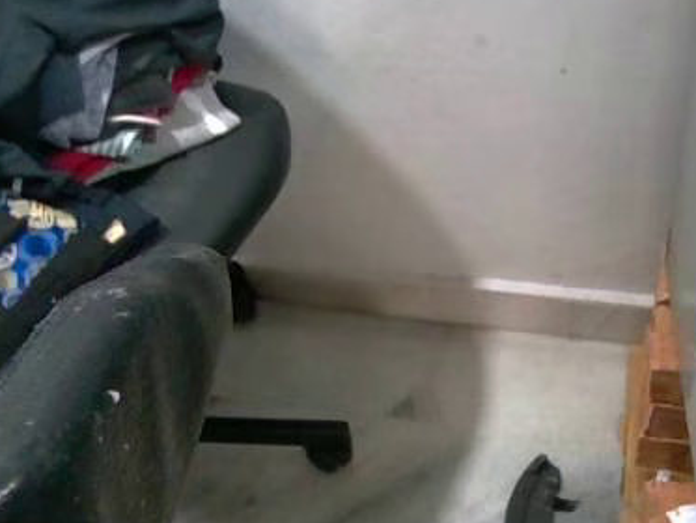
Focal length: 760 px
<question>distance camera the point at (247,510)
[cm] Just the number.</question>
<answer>95.3</answer>
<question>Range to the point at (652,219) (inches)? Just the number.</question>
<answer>34.8</answer>
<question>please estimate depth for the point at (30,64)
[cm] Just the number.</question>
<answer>61.0</answer>
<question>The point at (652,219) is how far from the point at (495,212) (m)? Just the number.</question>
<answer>0.191</answer>
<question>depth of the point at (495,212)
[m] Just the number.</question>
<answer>0.949</answer>
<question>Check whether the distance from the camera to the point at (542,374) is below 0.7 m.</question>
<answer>Nope</answer>
